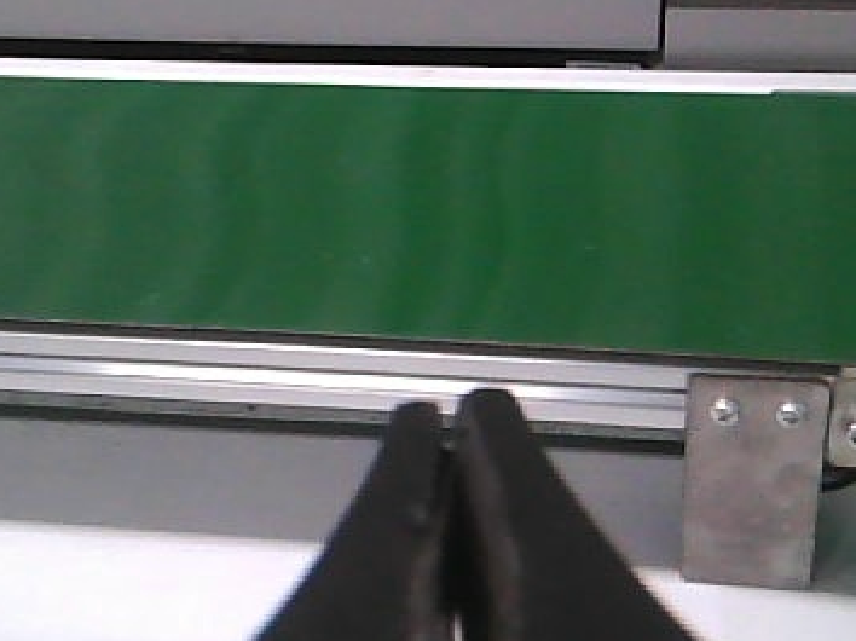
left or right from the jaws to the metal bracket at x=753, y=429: right
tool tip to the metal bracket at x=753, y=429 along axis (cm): 15.2
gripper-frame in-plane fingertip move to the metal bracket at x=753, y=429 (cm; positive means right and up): 7.1, -9.2
